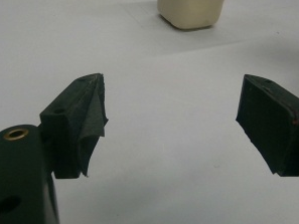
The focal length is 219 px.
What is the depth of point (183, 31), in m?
0.323
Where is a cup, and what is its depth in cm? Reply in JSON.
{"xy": [192, 3], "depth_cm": 29.0}
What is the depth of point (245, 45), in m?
0.311
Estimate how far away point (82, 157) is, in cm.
8.3
